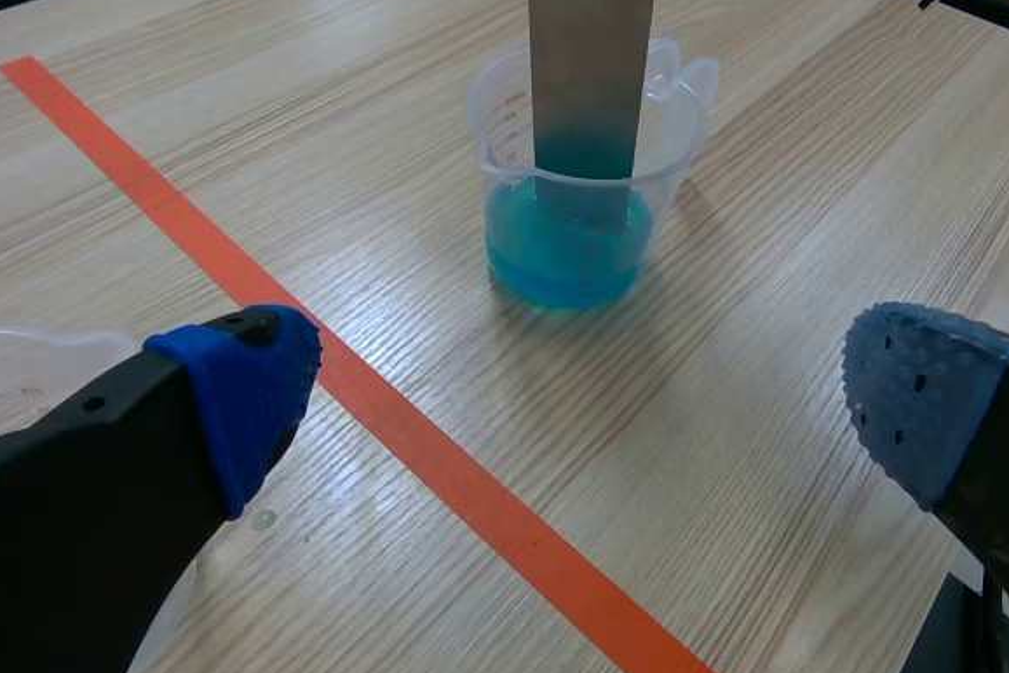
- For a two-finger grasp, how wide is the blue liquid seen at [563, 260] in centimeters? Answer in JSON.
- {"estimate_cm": 6.9}
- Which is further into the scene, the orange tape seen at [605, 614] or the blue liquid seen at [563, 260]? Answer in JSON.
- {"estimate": "blue liquid"}
